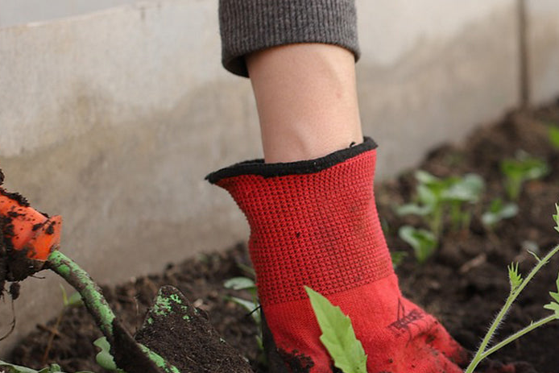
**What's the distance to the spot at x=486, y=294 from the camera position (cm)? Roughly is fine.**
The depth is 102 centimetres.

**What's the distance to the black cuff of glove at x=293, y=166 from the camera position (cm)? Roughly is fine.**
The depth is 79 centimetres.

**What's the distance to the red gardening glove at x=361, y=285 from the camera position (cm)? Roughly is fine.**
The depth is 81 centimetres.

